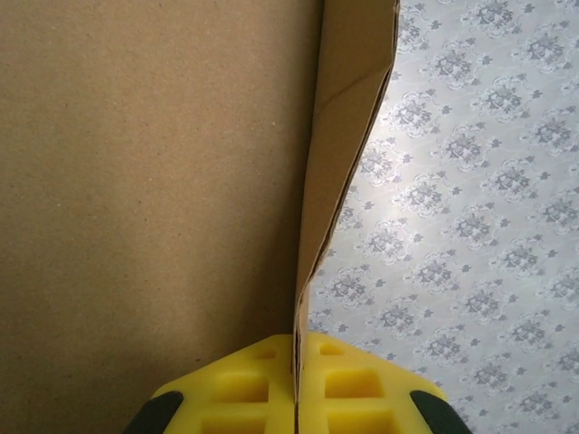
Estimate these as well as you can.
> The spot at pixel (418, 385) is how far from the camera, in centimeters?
6.5
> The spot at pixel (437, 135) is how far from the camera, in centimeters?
42.8
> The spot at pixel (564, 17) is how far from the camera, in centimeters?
40.6
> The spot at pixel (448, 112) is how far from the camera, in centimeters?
42.4
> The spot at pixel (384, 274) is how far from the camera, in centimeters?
44.9
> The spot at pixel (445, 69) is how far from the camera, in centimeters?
42.0
